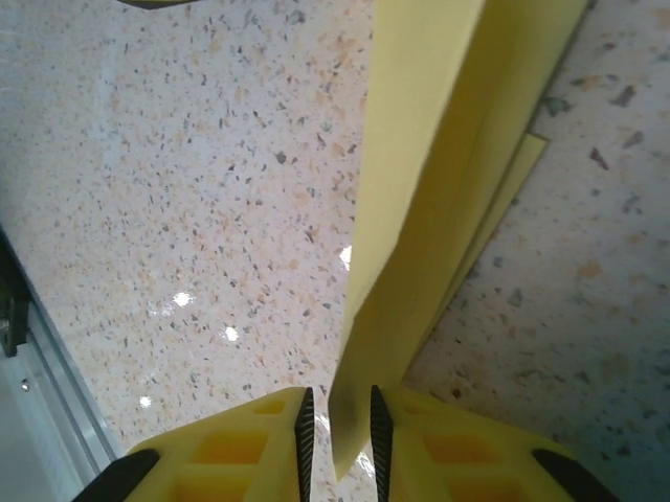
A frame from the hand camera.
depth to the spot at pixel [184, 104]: 5.7 inches.
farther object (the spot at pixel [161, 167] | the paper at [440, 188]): The spot at pixel [161, 167].
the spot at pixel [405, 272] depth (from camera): 3.5 inches.
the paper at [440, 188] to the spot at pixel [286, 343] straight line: 2.7 inches.
